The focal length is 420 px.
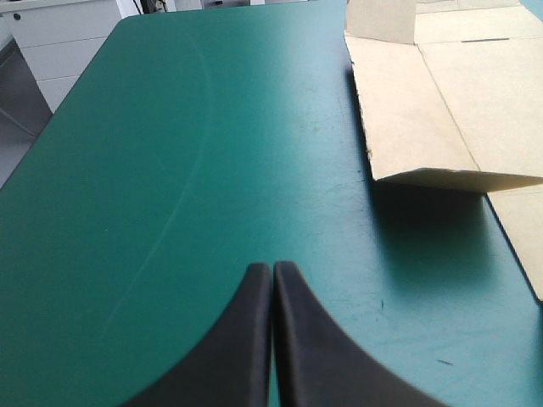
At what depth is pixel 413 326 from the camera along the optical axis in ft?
0.885

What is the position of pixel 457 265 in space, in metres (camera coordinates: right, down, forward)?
(0.134, 0.059, 0.300)

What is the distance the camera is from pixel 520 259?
0.974ft

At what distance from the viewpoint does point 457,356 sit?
10.00 inches

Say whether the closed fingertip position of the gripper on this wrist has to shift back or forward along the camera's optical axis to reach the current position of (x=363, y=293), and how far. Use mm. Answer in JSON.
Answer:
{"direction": "forward", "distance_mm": 170}

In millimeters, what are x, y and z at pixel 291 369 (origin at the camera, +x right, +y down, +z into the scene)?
(4, 31, 69)

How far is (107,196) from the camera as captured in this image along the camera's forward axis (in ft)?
1.279

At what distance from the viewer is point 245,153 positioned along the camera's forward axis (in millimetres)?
416

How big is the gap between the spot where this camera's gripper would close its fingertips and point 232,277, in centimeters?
19.6

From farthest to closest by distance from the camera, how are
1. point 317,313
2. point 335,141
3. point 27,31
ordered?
point 27,31
point 335,141
point 317,313

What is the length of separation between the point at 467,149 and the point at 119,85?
0.414 meters

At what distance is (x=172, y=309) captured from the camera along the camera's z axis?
11.63 inches

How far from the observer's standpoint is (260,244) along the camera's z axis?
1.084 feet

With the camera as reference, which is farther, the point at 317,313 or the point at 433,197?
the point at 433,197

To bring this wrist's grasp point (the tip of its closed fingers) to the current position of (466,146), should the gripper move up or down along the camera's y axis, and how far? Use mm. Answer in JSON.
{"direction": "up", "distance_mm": 65}

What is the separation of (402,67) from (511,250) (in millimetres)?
274

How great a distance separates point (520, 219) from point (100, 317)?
31.8 cm

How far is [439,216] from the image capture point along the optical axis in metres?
0.334

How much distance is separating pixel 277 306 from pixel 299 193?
27.6cm

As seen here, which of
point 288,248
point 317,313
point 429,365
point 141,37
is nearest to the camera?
point 317,313

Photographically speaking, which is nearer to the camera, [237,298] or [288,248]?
[237,298]

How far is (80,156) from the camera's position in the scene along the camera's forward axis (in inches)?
17.23

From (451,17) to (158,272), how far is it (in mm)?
526

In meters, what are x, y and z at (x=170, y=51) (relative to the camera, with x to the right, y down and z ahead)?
(-0.138, -0.187, 0.598)

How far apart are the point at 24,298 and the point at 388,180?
291 mm

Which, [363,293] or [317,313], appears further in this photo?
[363,293]

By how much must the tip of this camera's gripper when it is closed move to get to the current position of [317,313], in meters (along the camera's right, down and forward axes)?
(0.009, -0.004, -0.032)
